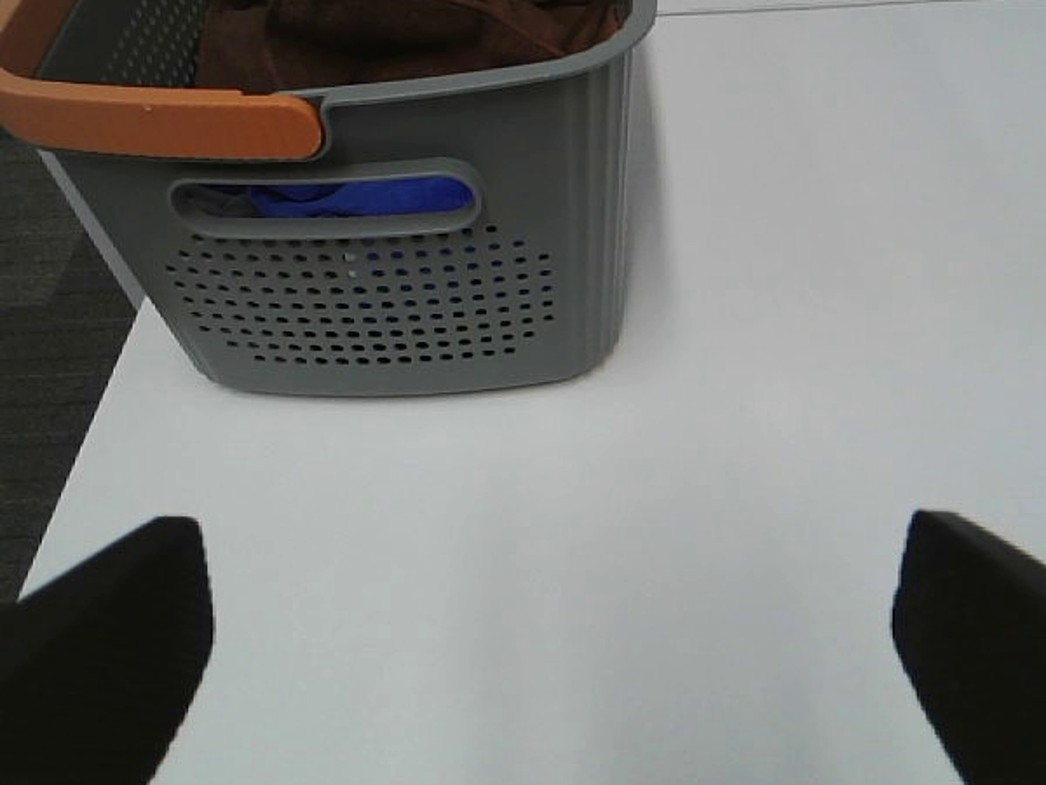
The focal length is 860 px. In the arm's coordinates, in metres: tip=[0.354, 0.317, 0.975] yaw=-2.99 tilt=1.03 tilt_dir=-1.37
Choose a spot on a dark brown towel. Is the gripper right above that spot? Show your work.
Dark brown towel: at (410, 13)
Spot straight below the gripper: below the picture
Gap right in the picture ≈ -0.082 m
Gap up in the picture ≈ 0.376 m
Picture right, in the arm's axes = (cos(yaw), sin(yaw)) = (cos(-2.99), sin(-2.99)) = (-0.989, -0.151)
Picture up, in the arm's axes = (-sin(yaw), cos(yaw)) = (0.151, -0.989)
Move = gap right × picture right + gap up × picture up = -0.082 × (-0.989, -0.151) + 0.376 × (0.151, -0.989) = (0.138, -0.359) m
Target = tip + move = (0.354, 0.317) + (0.138, -0.359) = (0.492, -0.042) m
Distance to move = √(0.138² + (-0.359)²) = 0.385 m
Lined up (within 0.02 m)? 0.385 ≥ 0.02, so no
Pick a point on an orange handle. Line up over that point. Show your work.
Orange handle: at (166, 117)
Spot straight below the gripper: below the picture
Gap right in the picture ≈ -0.136 m
Gap up in the picture ≈ 0.200 m
Picture right, in the arm's axes = (cos(yaw), sin(yaw)) = (cos(-2.99), sin(-2.99)) = (-0.989, -0.151)
Picture up, in the arm's axes = (-sin(yaw), cos(yaw)) = (0.151, -0.989)
Move = gap right × picture right + gap up × picture up = -0.136 × (-0.989, -0.151) + 0.200 × (0.151, -0.989) = (0.165, -0.177) m
Target = tip + move = (0.354, 0.317) + (0.165, -0.177) = (0.519, 0.140) m
Distance to move = √(0.165² + (-0.177)²) = 0.242 m
Already lined up (within 0.02 m)? 0.242 ≥ 0.02, so no
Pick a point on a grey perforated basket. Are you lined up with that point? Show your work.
Grey perforated basket: at (400, 299)
Spot straight below the gripper: below the picture
Gap right in the picture ≈ -0.078 m
Gap up in the picture ≈ 0.206 m
Picture right, in the arm's axes = (cos(yaw), sin(yaw)) = (cos(-2.99), sin(-2.99)) = (-0.989, -0.151)
Picture up, in the arm's axes = (-sin(yaw), cos(yaw)) = (0.151, -0.989)
Move = gap right × picture right + gap up × picture up = -0.078 × (-0.989, -0.151) + 0.206 × (0.151, -0.989) = (0.108, -0.192) m
Target = tip + move = (0.354, 0.317) + (0.108, -0.192) = (0.462, 0.125) m
Distance to move = √(0.108² + (-0.192)²) = 0.220 m
Lined up (within 0.02 m)? 0.220 ≥ 0.02, so no
